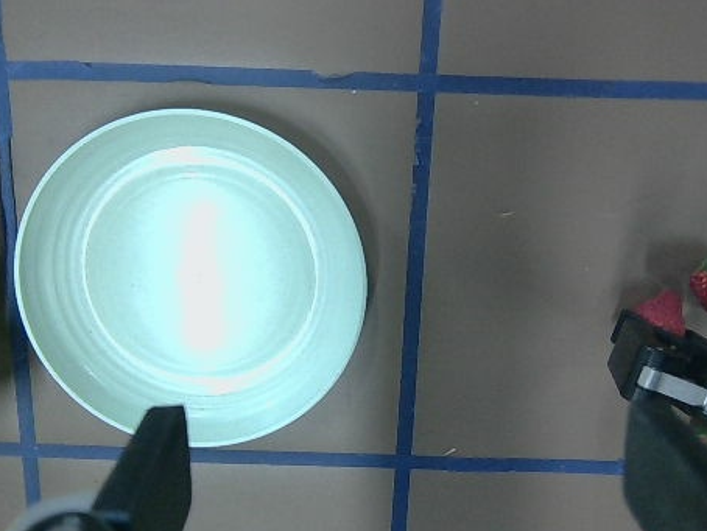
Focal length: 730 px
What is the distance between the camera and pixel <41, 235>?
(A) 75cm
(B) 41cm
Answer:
B
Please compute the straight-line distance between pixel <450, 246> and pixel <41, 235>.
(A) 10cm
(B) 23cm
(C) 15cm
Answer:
B
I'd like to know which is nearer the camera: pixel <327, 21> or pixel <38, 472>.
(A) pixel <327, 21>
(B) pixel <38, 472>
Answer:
A
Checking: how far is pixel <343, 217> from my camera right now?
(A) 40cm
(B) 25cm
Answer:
A
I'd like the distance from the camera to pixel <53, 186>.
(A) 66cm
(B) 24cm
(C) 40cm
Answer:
C
